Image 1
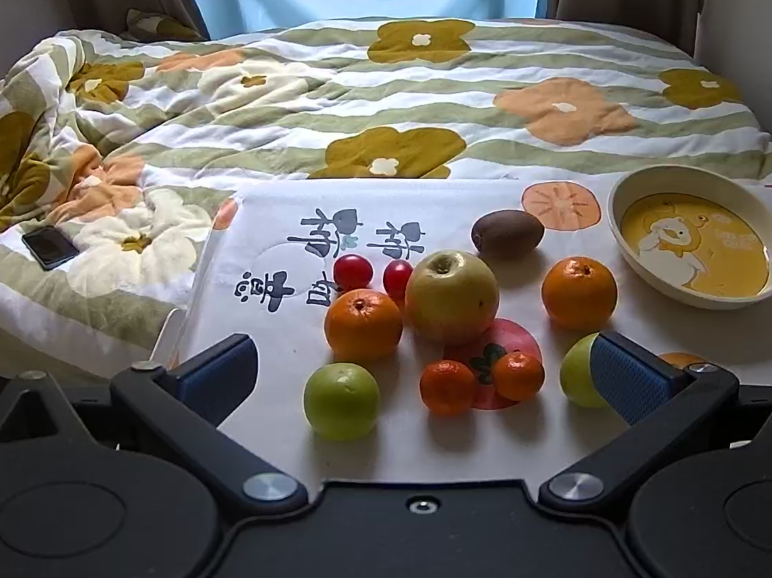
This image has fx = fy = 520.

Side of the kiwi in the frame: right.
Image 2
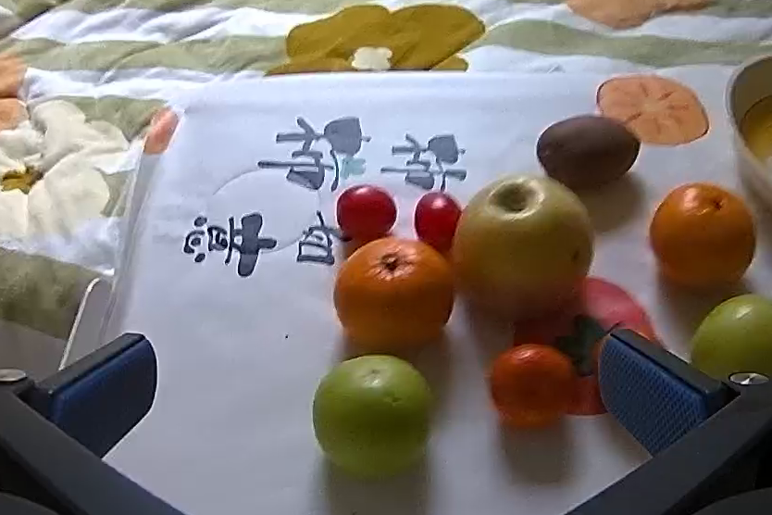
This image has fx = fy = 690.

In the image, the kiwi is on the right.
